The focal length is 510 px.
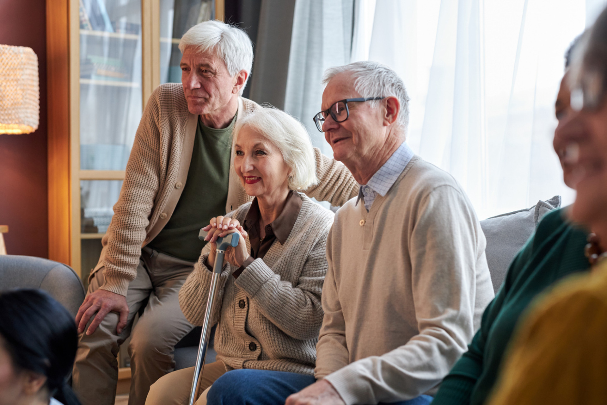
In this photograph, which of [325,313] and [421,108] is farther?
[421,108]

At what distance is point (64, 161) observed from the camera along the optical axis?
9.29 ft

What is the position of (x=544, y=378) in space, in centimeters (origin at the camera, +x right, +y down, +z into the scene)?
(14, 10, 30)

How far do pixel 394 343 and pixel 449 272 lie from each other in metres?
0.21

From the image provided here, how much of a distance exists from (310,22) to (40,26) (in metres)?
1.70

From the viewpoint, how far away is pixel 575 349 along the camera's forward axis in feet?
0.95

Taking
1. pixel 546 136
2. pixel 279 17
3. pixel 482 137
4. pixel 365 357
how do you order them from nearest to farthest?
pixel 365 357 < pixel 546 136 < pixel 482 137 < pixel 279 17

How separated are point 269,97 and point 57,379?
76.7 inches

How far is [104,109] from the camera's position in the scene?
111 inches

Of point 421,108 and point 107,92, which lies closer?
point 421,108

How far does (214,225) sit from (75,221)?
1574mm

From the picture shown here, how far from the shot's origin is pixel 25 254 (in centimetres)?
316

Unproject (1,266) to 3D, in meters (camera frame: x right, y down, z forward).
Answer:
(-1.04, 0.22, 1.77)

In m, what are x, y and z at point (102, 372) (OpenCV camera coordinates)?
(-0.75, 0.63, 1.90)

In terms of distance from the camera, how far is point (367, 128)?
1244 millimetres

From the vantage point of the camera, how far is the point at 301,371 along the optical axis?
1.42 metres

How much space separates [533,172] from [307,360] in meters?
0.84

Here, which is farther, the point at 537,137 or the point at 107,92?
the point at 107,92

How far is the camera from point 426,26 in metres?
1.94

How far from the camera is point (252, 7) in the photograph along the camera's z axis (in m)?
2.94

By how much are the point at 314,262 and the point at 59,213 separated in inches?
79.8

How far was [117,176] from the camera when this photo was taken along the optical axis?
2.80 metres

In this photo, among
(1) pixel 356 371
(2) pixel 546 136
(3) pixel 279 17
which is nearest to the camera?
(1) pixel 356 371
